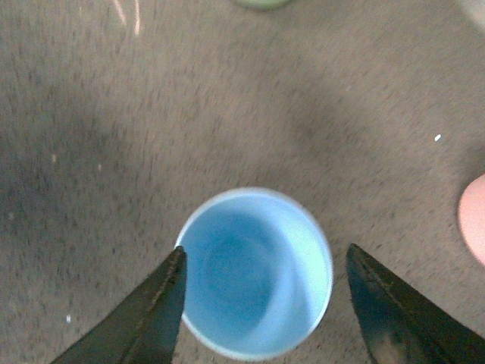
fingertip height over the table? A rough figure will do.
139 mm

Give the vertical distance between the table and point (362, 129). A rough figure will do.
0 mm

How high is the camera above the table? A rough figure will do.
237 mm

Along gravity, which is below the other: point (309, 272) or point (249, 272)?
point (249, 272)

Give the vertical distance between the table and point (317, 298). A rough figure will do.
81 mm

